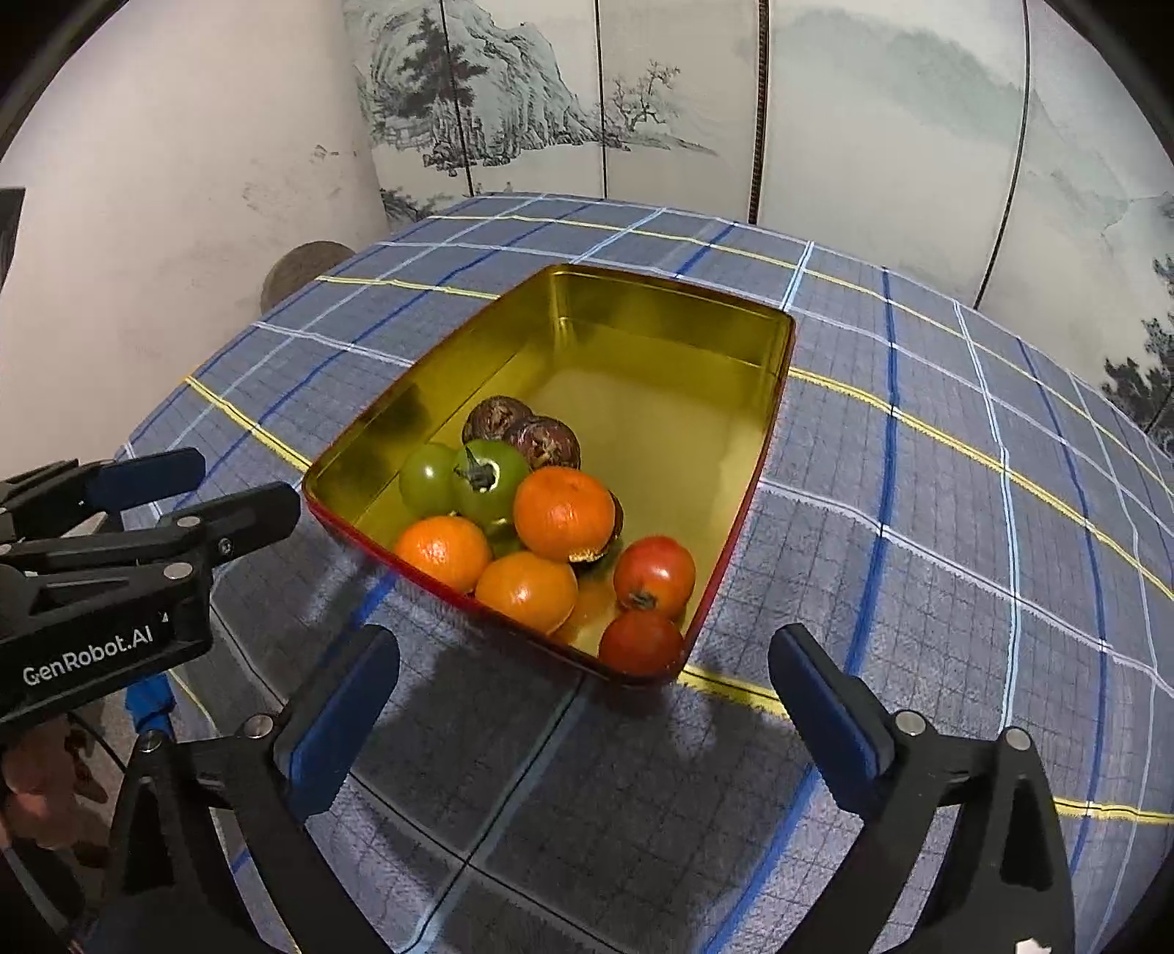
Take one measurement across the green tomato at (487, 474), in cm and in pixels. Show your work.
Real size ≈ 3.4 cm
Opposite edges: (469, 518), (502, 441)
Apparent size = √((502 − 469)² + (518 − 441)²) = 84 px
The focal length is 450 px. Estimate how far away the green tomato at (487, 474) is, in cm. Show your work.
Distance from the camera = focal length × real size ÷ apparent size = 450 × 3.4 ÷ 84 = 18.2 cm
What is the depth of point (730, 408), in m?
0.26
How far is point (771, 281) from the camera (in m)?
0.37
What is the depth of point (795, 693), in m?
0.09
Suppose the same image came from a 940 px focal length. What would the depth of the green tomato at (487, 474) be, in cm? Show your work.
Distance from the camera = focal length × real size ÷ apparent size = 940 × 3.4 ÷ 84 = 38.0 cm
